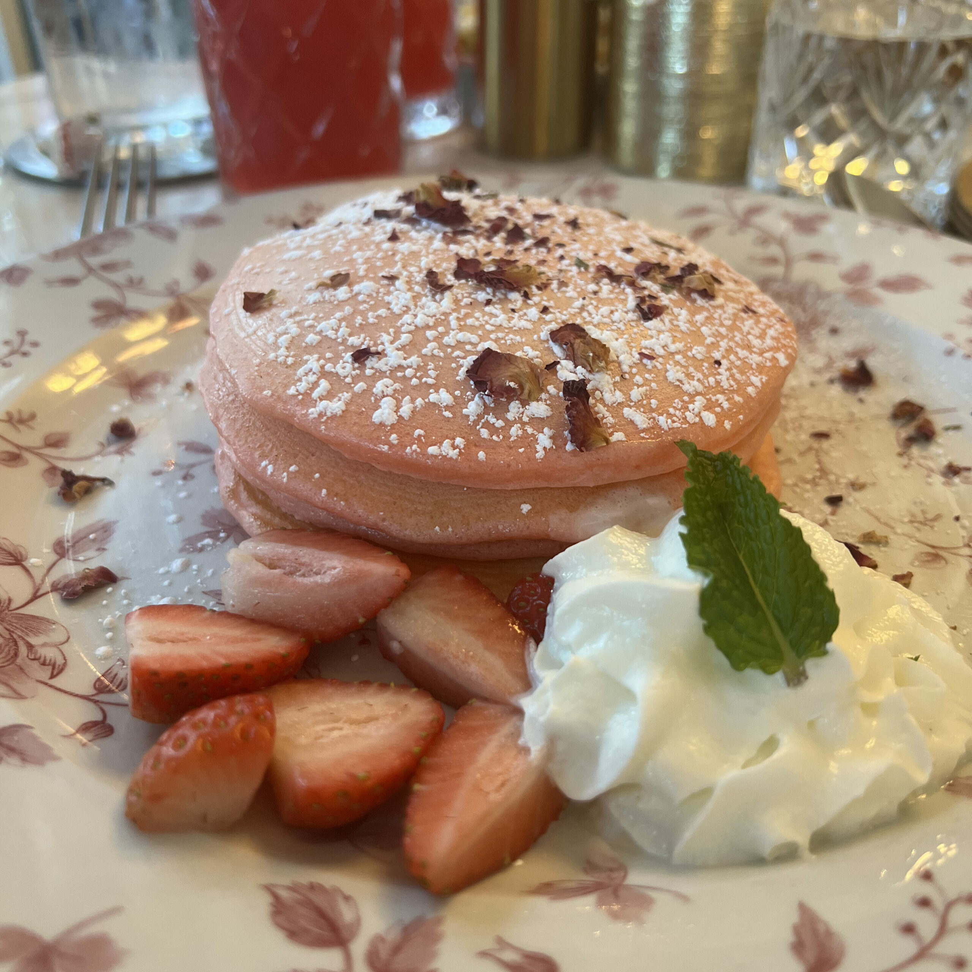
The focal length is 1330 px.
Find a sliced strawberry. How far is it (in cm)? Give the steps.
Position in the image: (476, 799)
Endpoints: (436, 892), (517, 710)
Apparent size = √((517 - 436)² + (892 - 710)²) = 199 px
Physical size ≈ 2.9 cm
Depth = focal length · physical size / apparent size = 1330 · 2.9 / 199 = 19.4 cm
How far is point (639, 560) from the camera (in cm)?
21.6
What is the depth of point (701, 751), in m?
0.20
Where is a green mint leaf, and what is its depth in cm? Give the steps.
Position in the image: (753, 570)
Endpoints: (691, 443), (802, 680)
Apparent size = √((802 - 691)² + (680 - 443)²) = 262 px
Physical size ≈ 4.0 cm
Depth = focal length · physical size / apparent size = 1330 · 4.0 / 262 = 20.3 cm
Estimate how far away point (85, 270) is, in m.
0.31
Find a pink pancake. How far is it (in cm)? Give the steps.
Position in the image: (463, 319)
Endpoints: (210, 324), (793, 358)
Apparent size = √((793 - 210)² + (358 - 324)²) = 584 px
Physical size ≈ 10.5 cm
Depth = focal length · physical size / apparent size = 1330 · 10.5 / 584 = 23.9 cm
